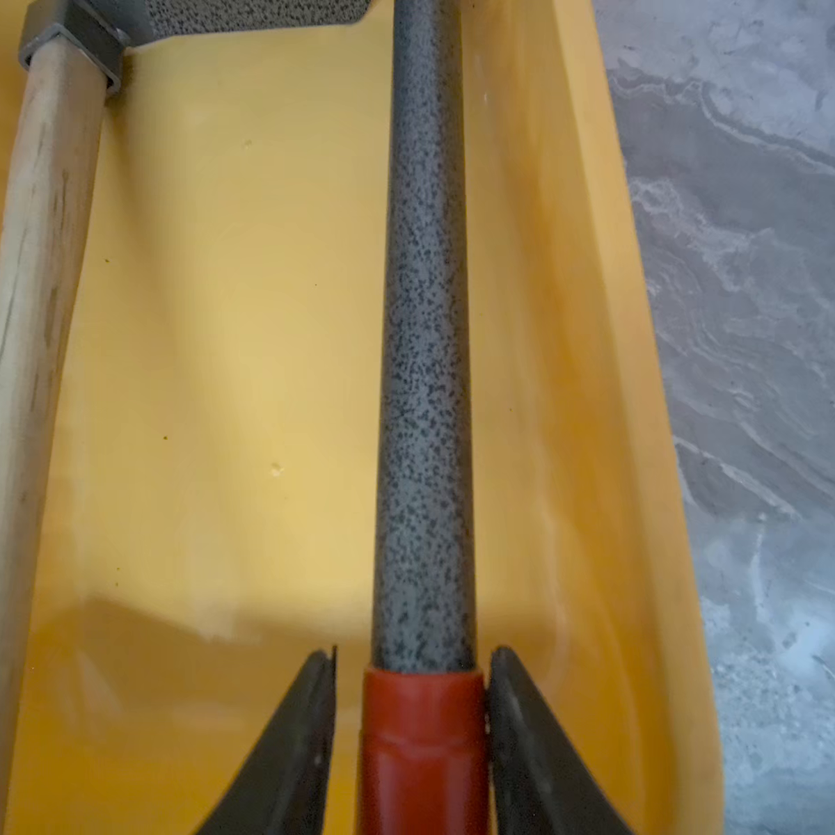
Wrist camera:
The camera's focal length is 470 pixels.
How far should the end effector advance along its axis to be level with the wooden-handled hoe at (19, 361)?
7.6cm

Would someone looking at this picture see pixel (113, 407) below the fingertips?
nope

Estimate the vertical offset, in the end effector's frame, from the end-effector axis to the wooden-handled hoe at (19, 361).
up 3.5cm

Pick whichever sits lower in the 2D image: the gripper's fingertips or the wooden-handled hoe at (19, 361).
the gripper's fingertips

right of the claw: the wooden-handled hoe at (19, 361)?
nope

